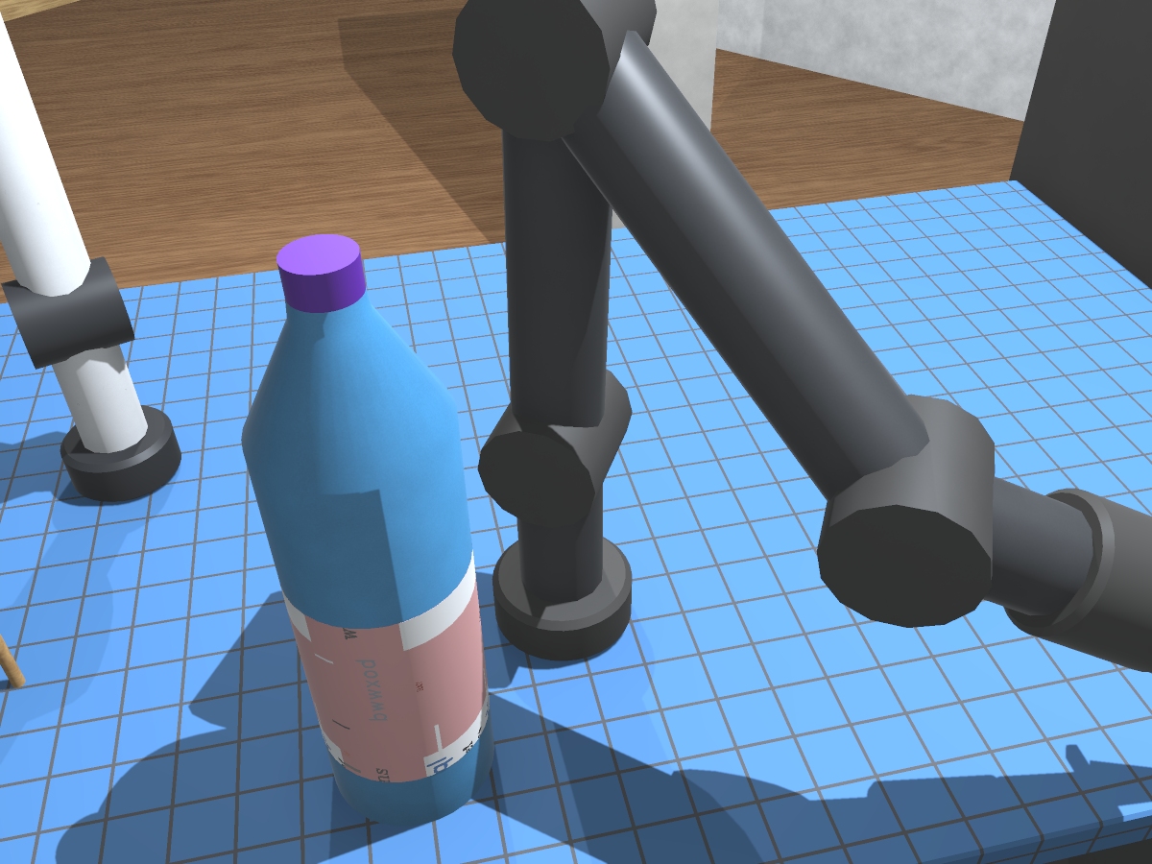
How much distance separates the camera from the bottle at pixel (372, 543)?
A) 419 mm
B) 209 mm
A)
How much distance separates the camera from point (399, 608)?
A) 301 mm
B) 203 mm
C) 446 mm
C)
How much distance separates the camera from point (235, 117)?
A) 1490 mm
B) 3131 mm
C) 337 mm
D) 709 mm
B)
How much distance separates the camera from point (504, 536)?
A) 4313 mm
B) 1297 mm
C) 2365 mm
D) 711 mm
D)
